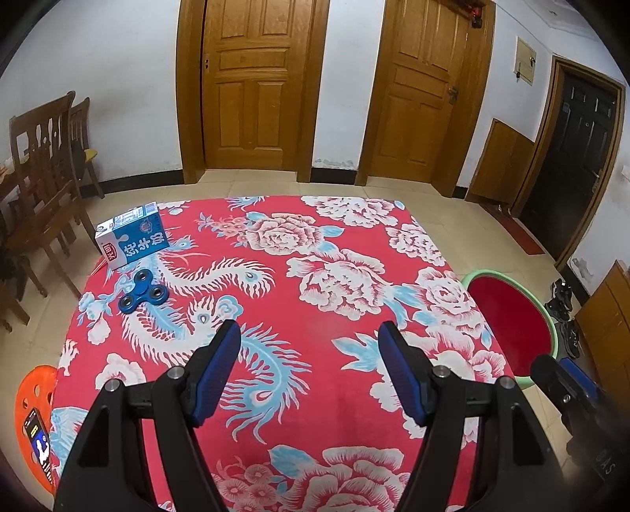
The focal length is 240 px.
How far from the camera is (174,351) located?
0.210 meters

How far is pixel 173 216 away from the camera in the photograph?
38.4 centimetres

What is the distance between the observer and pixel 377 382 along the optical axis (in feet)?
0.684

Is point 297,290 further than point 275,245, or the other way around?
point 275,245

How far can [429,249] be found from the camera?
1.235 feet

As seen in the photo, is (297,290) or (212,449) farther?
(297,290)

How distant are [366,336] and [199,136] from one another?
196.7 centimetres

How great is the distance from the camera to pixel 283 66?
132.1 centimetres

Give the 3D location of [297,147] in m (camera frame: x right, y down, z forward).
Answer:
(-0.118, -0.875, 1.741)

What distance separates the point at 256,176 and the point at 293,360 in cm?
179.0

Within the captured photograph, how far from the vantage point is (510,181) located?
5.853 ft

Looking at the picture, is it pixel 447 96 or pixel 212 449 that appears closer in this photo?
pixel 212 449

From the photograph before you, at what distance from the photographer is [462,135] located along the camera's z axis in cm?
158.0

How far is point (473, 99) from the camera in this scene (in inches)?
51.64

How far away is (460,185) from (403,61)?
1.234 metres

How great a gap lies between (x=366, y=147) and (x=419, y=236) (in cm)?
147.8

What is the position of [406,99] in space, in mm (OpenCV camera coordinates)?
(767, -1306, 1538)

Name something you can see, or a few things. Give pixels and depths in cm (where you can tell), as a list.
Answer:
- phone (38, 444)
- blue fidget spinner (143, 297): 24.3 cm
- blue milk carton (132, 241): 27.6 cm
- orange stool (29, 388)
- floral tablecloth (322, 284): 30.0 cm
